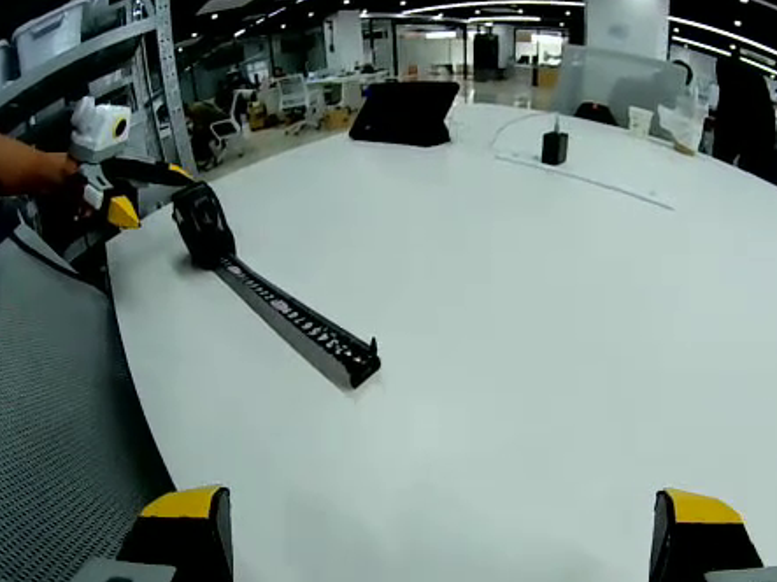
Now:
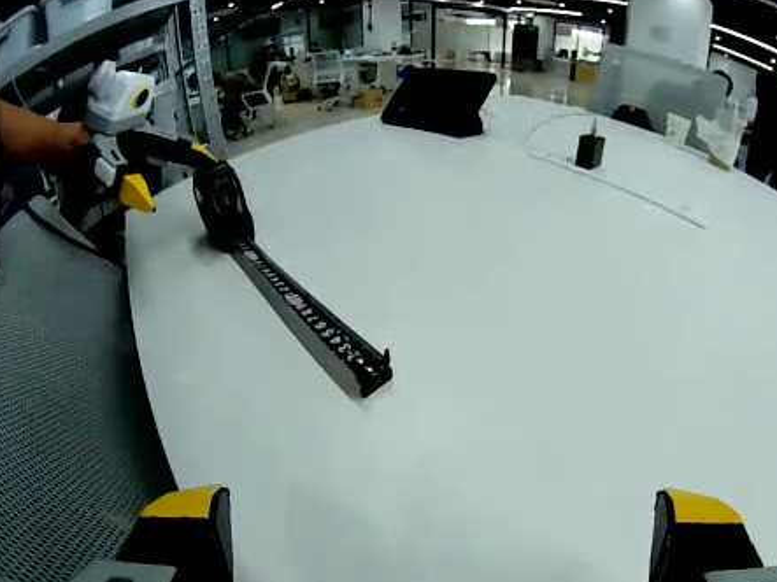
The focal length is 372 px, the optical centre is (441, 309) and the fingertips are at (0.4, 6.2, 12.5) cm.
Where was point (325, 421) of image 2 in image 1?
[317, 418]
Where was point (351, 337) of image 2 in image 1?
[338, 333]
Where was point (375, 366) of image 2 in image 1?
[363, 356]
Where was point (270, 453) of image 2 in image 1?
[266, 450]
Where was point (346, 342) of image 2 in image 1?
[333, 338]
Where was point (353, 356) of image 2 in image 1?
[341, 350]
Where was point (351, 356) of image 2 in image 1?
[339, 350]
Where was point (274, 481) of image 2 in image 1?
[272, 486]
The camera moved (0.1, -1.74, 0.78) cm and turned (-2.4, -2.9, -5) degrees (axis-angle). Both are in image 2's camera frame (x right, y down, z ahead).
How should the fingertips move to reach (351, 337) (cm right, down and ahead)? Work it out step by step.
Same point in image 1: (338, 333)
Lens distortion: small
With the camera's turn undone = (338, 333) rotated by (2.4, 2.9, 5) degrees = (357, 309)
Parallax in y = 309 - 337 = -28 px
Pixels from centre = 309 - 309 = 0 px
Depth = (focal length * move down - pixels from centre * move ahead) / parallax = (372 * (-1.74) - 0 * 0.78) / (-28) = (-647.28 - 0) / (-28) = -647.28 / (-28) = 23.1 cm
Right of the camera = (x - centre x) * depth / focal length = (351 - 441) * 23.1 / 372 = -5.6 cm
Down from the camera = (y - centre y) * depth / focal length = (337 - 309) * 23.1 / 372 = 1.7 cm
From the fingertips = (right, down, depth) - fingertips = (-5.6, 1.7, 23.1) - (0.4, 6.2, 12.5) = (-6.0, -4.5, 10.6) cm
Would closing now pinch that exact spot? no
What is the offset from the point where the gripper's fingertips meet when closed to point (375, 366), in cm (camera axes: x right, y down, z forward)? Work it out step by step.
Same point in image 1: (363, 356)
Lens distortion: small
With the camera's turn undone = (363, 356) rotated by (2.4, 2.9, 5) degrees = (380, 334)
Parallax in y = 334 - 366 = -32 px
Pixels from centre = 334 - 309 = 25 px
Depth = (focal length * move down - pixels from centre * move ahead) / parallax = (372 * (-1.74) - 25 * 0.78) / (-32) = (-647.28 - 19.5) / (-32) = -666.78 / (-32) = 20.8 cm
Right of the camera = (x - centre x) * depth / focal length = (375 - 441) * 20.8 / 372 = -3.7 cm
Down from the camera = (y - centre y) * depth / focal length = (366 - 309) * 20.8 / 372 = 3.2 cm
From the fingertips = (right, down, depth) - fingertips = (-3.7, 3.2, 20.8) - (0.4, 6.2, 12.5) = (-4.1, -3.0, 8.3) cm
Would closing now pinch that exact spot? no
